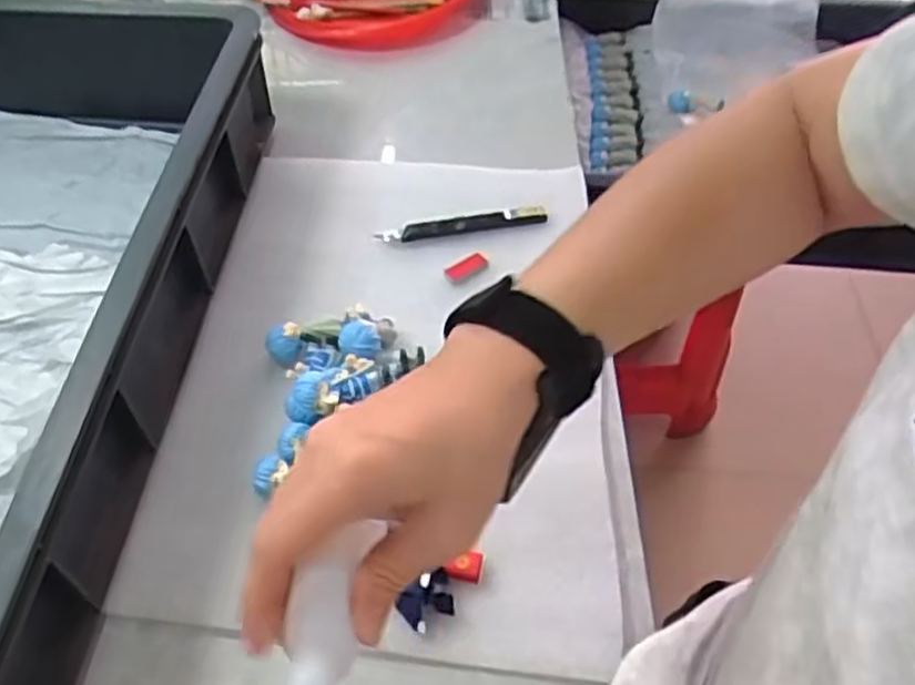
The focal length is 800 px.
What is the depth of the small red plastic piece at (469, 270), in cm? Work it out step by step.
Endpoints: (447, 278), (486, 258)
Physical span ~ 3.5 cm
Apparent span = sqrt((486 - 447)**2 + (278 - 258)**2) = 44 px
Depth = focal length * physical span / apparent span = 800 * 3.5 / 44 = 63.6 cm
